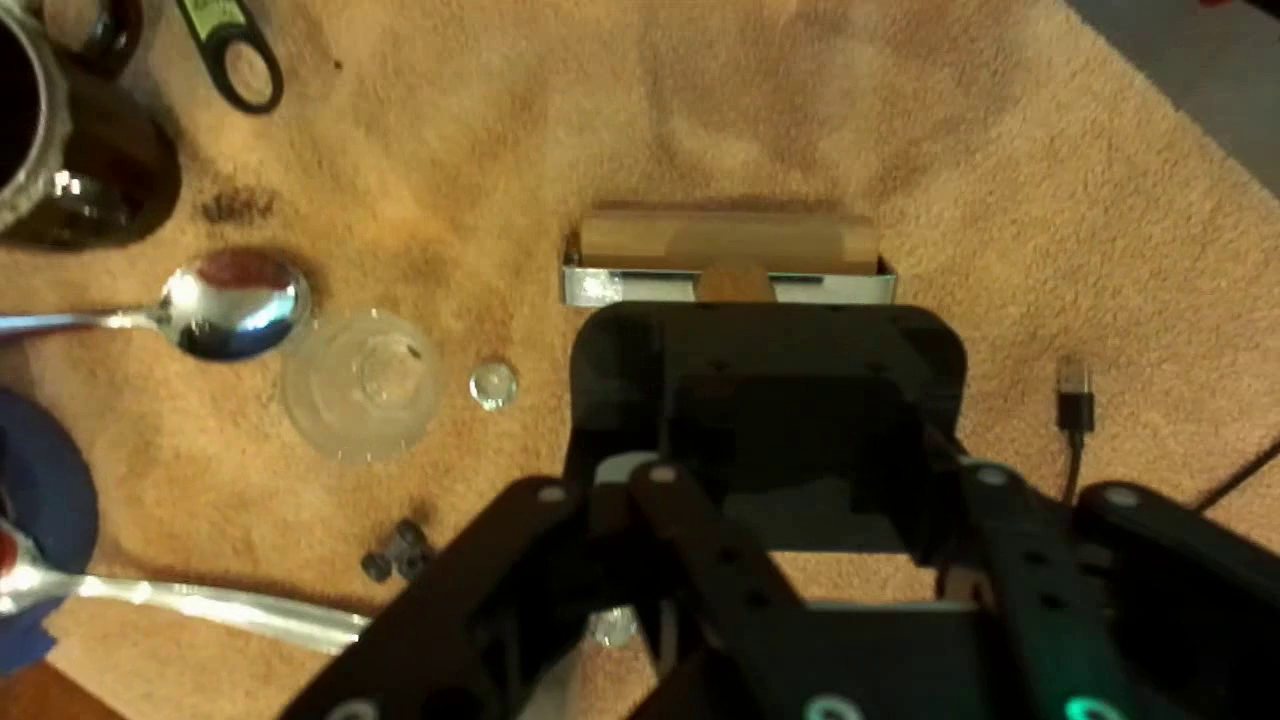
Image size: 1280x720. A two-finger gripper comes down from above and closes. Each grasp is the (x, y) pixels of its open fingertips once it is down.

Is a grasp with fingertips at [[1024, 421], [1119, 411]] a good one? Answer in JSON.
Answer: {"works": true}

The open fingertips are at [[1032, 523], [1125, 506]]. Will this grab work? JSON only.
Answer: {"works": false, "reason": "misses"}

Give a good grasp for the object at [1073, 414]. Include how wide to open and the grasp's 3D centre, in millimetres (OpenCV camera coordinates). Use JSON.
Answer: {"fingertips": [[1038, 416], [1103, 420]], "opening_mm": 31, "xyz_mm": [193, 25, 332]}

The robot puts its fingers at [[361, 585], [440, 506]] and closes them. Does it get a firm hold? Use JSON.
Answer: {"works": true}

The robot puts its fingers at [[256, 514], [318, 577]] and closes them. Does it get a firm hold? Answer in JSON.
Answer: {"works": false, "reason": "misses"}

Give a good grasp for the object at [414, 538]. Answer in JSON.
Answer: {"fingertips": [[369, 516], [432, 575]]}

